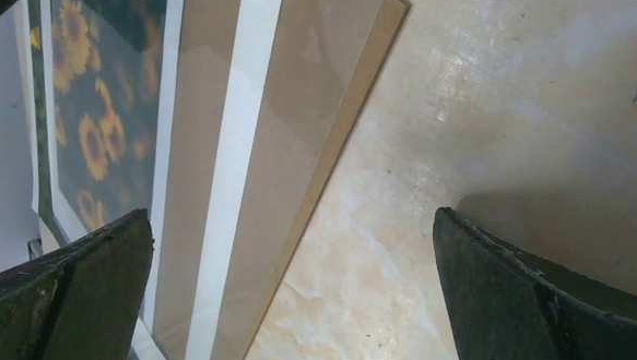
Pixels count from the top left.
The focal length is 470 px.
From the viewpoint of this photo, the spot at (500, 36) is 12 centimeters away.
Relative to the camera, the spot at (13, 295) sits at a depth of 8 centimeters.
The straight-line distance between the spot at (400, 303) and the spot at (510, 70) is 9 centimeters.
